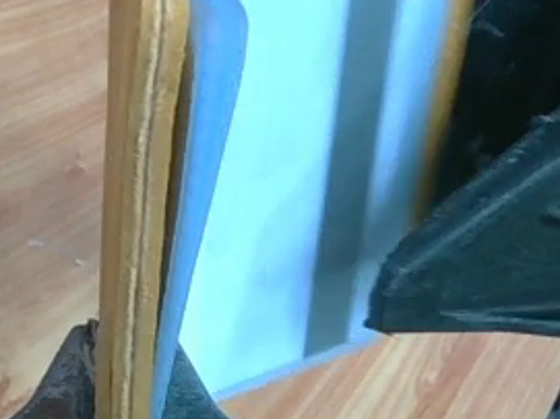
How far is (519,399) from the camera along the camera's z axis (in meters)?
0.537

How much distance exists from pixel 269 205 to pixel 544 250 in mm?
51

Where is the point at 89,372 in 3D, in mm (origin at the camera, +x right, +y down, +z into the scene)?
(-25, 22, 115)

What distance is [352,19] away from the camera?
0.142 metres

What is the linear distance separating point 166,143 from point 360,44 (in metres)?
0.073

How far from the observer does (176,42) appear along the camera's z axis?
0.078 m

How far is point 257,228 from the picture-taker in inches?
6.05

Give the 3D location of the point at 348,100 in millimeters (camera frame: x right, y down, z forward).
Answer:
(11, -18, 152)

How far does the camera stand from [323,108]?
5.86 inches

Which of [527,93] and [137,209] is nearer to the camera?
[137,209]

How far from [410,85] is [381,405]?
1.010ft

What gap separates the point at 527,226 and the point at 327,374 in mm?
273

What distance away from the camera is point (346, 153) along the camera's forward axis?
158 millimetres

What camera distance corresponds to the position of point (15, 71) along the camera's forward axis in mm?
374

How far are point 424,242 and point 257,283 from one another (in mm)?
29

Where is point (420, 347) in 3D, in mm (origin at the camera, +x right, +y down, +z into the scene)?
(72, 74, 488)

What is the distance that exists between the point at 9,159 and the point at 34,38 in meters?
0.070

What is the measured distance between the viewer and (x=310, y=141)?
0.496 feet

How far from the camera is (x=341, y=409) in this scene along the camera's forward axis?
42.1cm
